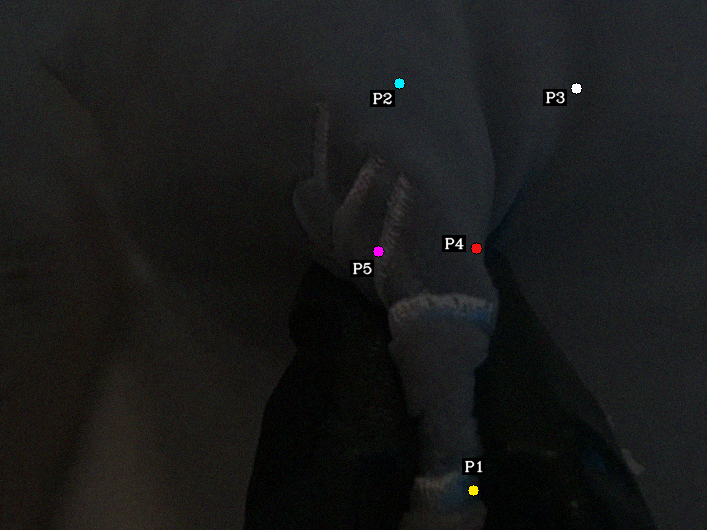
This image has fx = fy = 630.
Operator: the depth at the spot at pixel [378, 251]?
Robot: about 6.7 cm
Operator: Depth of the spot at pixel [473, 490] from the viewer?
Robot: about 6.2 cm
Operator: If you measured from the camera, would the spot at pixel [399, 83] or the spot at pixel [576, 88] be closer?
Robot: the spot at pixel [399, 83]
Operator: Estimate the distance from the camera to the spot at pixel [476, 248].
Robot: about 6.7 cm
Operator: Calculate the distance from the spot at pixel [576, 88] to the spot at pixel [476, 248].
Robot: about 5.0 cm
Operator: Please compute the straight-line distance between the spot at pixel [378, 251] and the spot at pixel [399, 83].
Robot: about 2.2 cm
